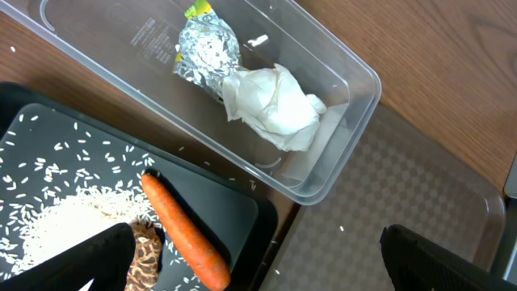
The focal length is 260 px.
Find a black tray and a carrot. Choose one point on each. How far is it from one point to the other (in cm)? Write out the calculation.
Black tray: at (227, 206), depth ≈ 28.6 cm
Carrot: at (205, 261), depth ≈ 25.2 cm
Offset across the image ≈ 4.9 cm
Depth offset = 28.6 − 25.2 = 3.4 cm
Total distance = √(offset across the image² + depth offset²) = √(4.9² + 3.4²) = 6.0 cm
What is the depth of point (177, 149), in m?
0.276
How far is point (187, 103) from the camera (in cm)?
27.8
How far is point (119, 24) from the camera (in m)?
0.262
